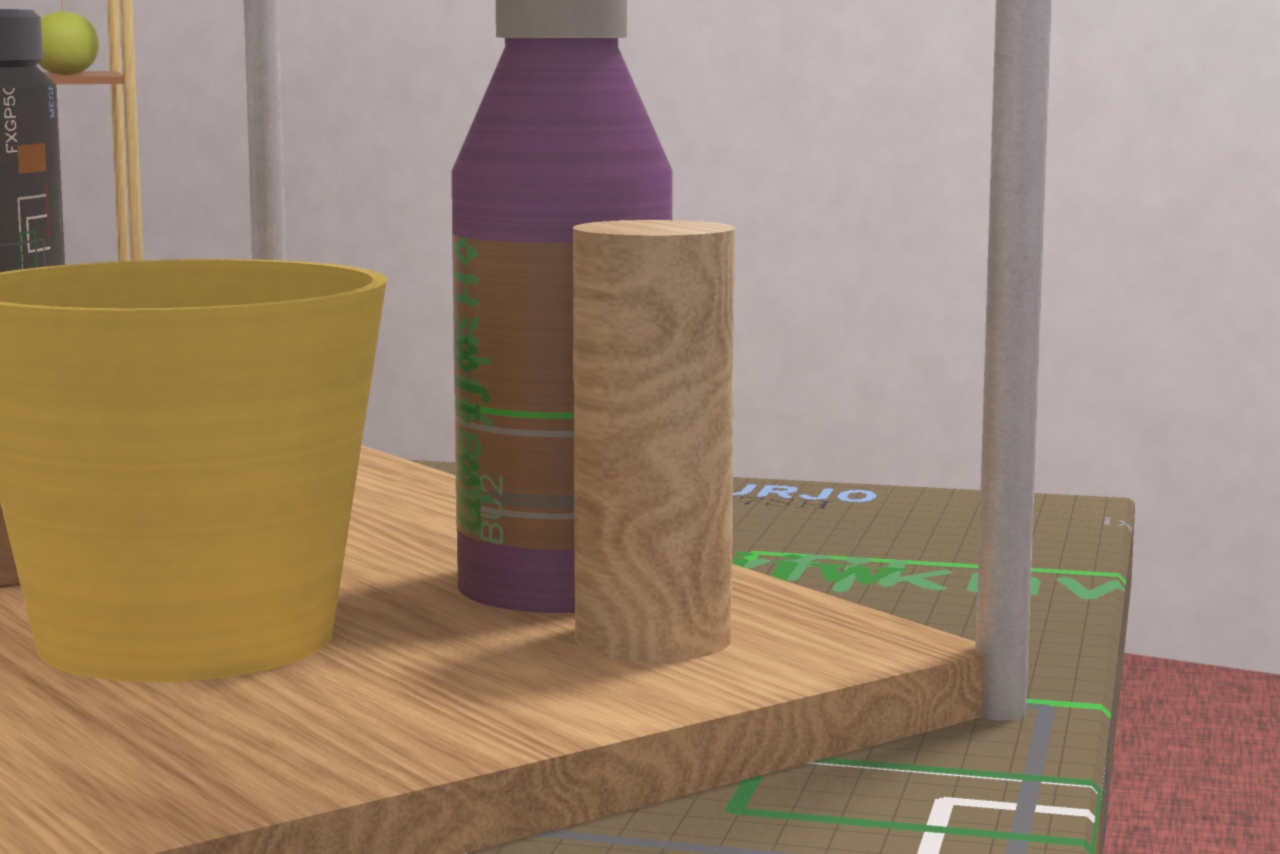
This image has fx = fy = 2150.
In three-dimensional space, how far apart are the cup near (x=182, y=458) and the bottle near (x=516, y=283) (mm)? A rough figure will do.
The distance separating the cup near (x=182, y=458) and the bottle near (x=516, y=283) is roughly 92 mm.
What's the range from the camera to the bottle near (x=516, y=283) (mm)? A rough figure will do.
From the lens, the bottle near (x=516, y=283) is about 478 mm away.
The spot at (x=1266, y=226) further away than the cylinder near (x=653, y=437)? True or false?
true
Is the cup near (x=182, y=458) farther from the camera than the spot at (x=1166, y=528), or is it the other way around?
Ranking the cup near (x=182, y=458) and the spot at (x=1166, y=528) by depth, the farther comes out as the spot at (x=1166, y=528).
Can you tell how far the spot at (x=710, y=759) is from the camera (mm)? A rough figure will do.
In this image, the depth of the spot at (x=710, y=759) is roughly 417 mm.
